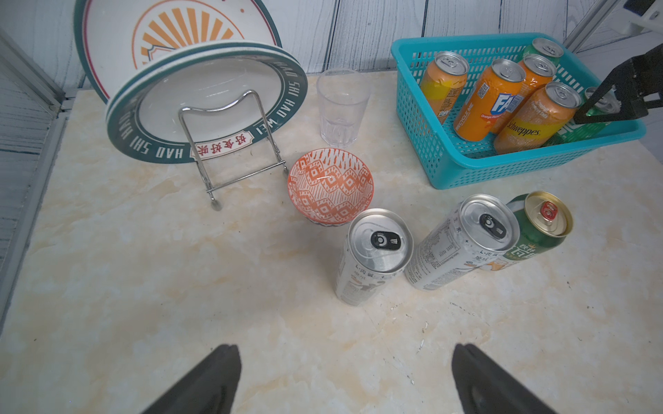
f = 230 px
**Question:** What's the camera's distance to point (183, 239)? Reply in plain English.
**Answer:** Maybe 12.2 inches.

**Question:** Length of the straight line joining point (508, 23) and point (219, 372)? Reply in plain English.
**Answer:** That's roughly 30.5 inches.

**Question:** Work out which of point (219, 372) and point (436, 87) is closer to the camera. Reply in plain English.
**Answer:** Looks like point (219, 372).

**Question:** What's the as-the-crow-flies distance from point (272, 164) to point (436, 87)? Reply in plain English.
**Answer:** 10.9 inches

**Question:** Check: point (157, 350) nearer than 21 inches to camera?
**Answer:** yep

**Question:** Quick one: depth of point (272, 164)? Reply in plain English.
**Answer:** The camera is 14.8 inches from point (272, 164).

**Question:** Point (593, 201) is less than 11 inches from camera, true?
**Answer:** nope

**Question:** Checking: how far is point (593, 201) from point (157, 350)? Reply in plain English.
**Answer:** 27.6 inches or so.

